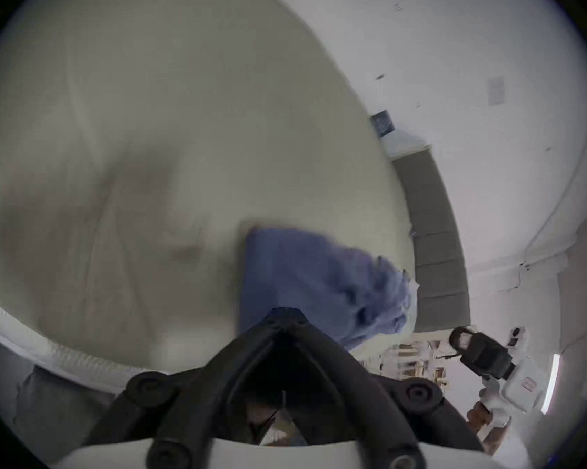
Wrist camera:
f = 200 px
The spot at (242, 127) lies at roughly 18.2 centimetres from the camera.
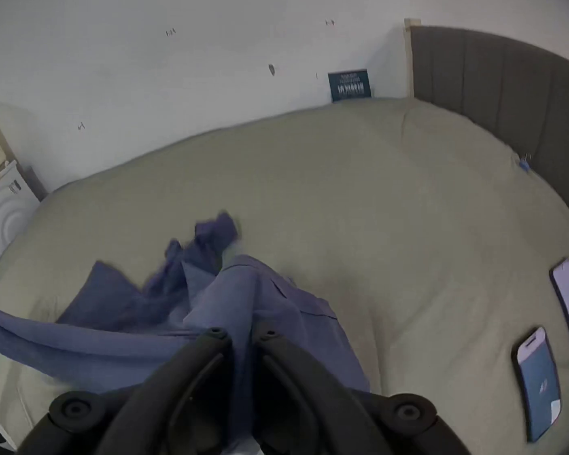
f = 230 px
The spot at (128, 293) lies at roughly 31.2 centimetres from the camera.
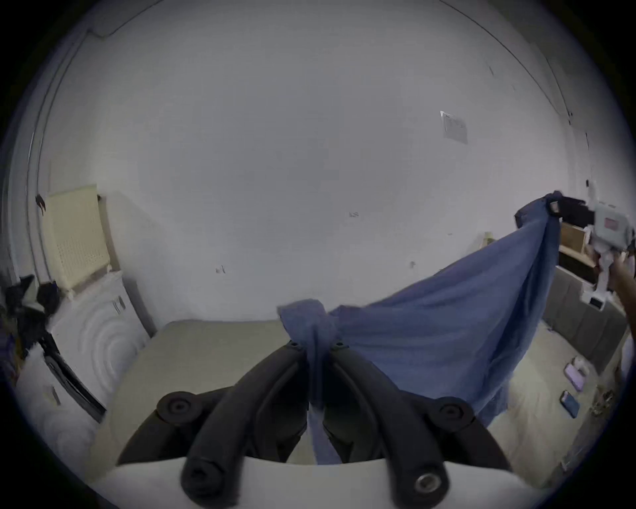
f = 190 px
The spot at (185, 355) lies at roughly 59.7 centimetres from the camera.
